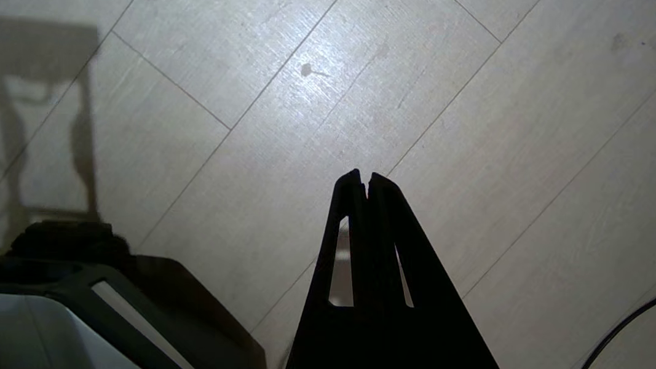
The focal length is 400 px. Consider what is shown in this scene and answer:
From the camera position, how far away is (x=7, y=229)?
1.795ft

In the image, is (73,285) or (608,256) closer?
(73,285)

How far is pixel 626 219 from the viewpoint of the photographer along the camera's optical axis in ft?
1.757

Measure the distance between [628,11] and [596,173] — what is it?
207 millimetres

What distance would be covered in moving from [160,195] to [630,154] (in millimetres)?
636

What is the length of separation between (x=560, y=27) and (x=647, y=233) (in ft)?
1.011

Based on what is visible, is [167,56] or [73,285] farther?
[167,56]

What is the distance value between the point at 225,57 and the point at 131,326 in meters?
0.340

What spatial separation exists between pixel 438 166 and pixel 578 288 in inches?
10.63

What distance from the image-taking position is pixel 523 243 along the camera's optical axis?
0.540 metres

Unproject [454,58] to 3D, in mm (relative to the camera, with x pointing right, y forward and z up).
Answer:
(162, 513, 162)

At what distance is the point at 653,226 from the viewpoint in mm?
536

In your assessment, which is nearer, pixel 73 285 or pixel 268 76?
pixel 73 285

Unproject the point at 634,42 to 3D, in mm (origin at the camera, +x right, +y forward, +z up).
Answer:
(393, 506, 182)

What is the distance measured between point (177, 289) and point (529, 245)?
0.492m

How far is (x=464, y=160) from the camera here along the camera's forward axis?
52.8 centimetres

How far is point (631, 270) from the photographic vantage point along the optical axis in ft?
1.787

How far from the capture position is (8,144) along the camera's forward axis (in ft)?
1.748

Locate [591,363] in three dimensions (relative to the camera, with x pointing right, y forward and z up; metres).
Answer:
(0.389, 0.565, -0.265)

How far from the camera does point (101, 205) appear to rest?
1.775ft

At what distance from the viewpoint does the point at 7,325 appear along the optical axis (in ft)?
0.988
